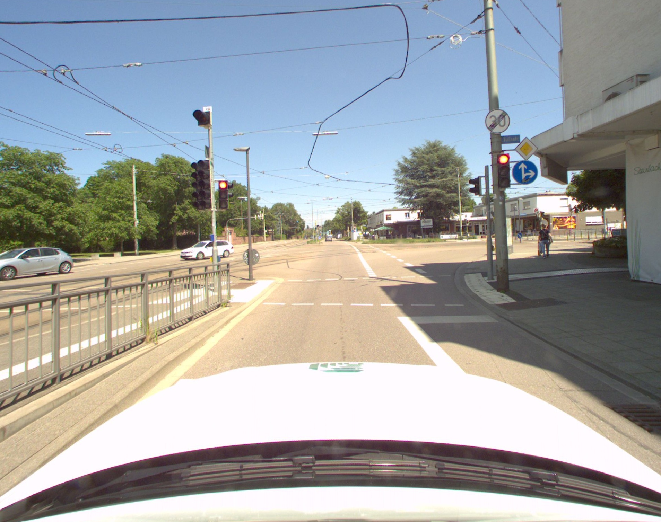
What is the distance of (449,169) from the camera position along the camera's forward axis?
5781 cm

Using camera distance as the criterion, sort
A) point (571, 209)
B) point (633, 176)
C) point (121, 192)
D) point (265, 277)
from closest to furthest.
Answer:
1. point (633, 176)
2. point (265, 277)
3. point (571, 209)
4. point (121, 192)

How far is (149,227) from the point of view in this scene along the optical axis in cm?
3940

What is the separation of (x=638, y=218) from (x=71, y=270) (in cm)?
2308

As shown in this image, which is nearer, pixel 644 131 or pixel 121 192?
pixel 644 131

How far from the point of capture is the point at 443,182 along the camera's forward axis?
5752cm

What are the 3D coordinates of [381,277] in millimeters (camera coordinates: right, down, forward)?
(1813, 558, 11958)

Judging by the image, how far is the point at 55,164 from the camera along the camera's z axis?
2778cm

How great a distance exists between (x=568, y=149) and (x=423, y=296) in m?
5.27

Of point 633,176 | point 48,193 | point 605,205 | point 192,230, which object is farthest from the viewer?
point 192,230

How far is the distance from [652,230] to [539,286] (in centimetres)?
252

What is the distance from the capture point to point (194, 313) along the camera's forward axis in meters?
6.06

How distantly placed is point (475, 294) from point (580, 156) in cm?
518

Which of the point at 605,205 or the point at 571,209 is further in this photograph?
the point at 571,209

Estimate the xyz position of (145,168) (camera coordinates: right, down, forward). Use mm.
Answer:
(-27499, -13577, 49277)

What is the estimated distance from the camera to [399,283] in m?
10.3

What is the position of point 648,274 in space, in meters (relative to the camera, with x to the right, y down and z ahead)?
(7.15, 0.30, 7.56)

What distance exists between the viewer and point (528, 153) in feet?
26.2

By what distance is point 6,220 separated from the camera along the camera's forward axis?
23467 mm

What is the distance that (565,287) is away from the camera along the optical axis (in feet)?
26.1

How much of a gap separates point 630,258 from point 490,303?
3.89 m

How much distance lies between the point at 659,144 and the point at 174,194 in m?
52.7

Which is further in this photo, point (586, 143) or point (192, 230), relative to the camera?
point (192, 230)
